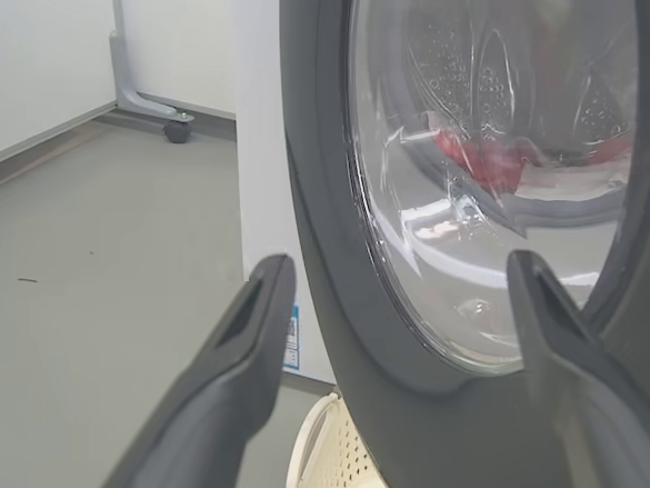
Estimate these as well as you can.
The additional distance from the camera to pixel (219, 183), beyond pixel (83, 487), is 1.8 feet.
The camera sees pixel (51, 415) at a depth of 2.2 feet.
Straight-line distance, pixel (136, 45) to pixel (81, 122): 0.7 feet.
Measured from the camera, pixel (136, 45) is 4.0 feet away.
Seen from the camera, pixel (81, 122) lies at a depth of 4.0 feet.
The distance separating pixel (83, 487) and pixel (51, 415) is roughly 0.4 feet.
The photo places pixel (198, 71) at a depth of 3.9 feet.
